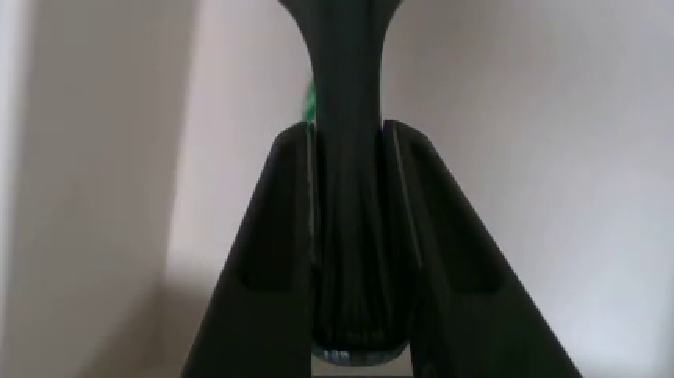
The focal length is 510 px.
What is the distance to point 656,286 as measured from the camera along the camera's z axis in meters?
0.29

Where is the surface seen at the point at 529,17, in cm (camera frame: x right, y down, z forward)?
(10.8, -9.6, 28.5)

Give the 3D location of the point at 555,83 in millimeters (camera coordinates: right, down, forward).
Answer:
(122, -59, 287)

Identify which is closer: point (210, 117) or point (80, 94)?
point (80, 94)

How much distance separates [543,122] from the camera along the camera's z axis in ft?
0.96

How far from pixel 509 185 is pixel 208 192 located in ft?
0.61

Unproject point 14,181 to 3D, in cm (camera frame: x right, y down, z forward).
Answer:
(-13.6, -0.3, 20.8)

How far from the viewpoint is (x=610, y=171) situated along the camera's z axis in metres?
0.29

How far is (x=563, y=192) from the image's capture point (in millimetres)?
295

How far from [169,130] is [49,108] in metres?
0.10

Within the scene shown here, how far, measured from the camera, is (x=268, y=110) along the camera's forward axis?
31.6cm

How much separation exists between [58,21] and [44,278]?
120 millimetres

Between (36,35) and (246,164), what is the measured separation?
5.86 inches

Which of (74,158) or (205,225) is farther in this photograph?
(205,225)

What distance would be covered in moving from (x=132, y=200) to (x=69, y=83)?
87 mm

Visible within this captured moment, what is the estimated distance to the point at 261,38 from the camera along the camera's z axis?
1.014 feet

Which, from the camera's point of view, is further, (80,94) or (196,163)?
(196,163)

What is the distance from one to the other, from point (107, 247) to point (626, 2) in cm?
31.2

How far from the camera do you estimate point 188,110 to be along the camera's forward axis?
325mm

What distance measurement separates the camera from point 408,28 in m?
0.30

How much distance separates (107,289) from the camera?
0.29m
